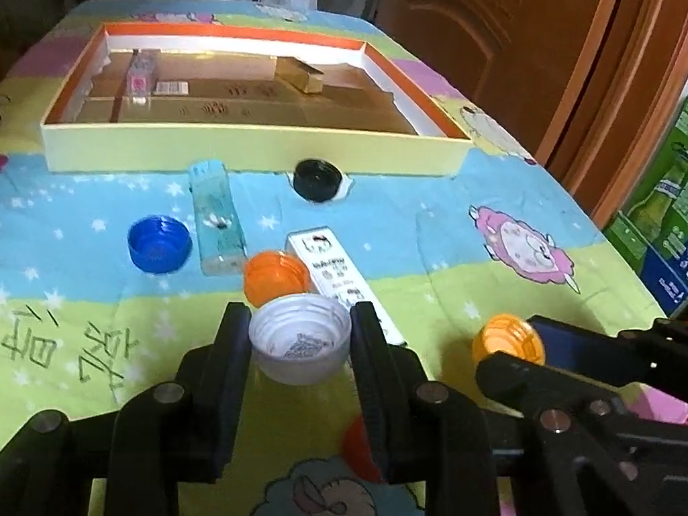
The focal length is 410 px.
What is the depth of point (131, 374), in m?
0.141
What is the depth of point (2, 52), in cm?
141.7
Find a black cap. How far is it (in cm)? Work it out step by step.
Position in the image: (315, 178)
Endpoints: (294, 173), (338, 188)
Size in the image = sqrt((338 - 294)**2 + (188 - 173)**2) = 46 px
Physical size ~ 2.8 cm
Distance from the camera = focal length * physical size / size in the image = 410 * 2.8 / 46 = 25.0 cm
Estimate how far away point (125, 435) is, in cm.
6.5
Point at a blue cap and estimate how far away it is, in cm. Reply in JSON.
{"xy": [159, 242], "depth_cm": 19.4}
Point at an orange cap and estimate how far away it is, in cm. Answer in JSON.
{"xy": [506, 333], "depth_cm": 14.2}
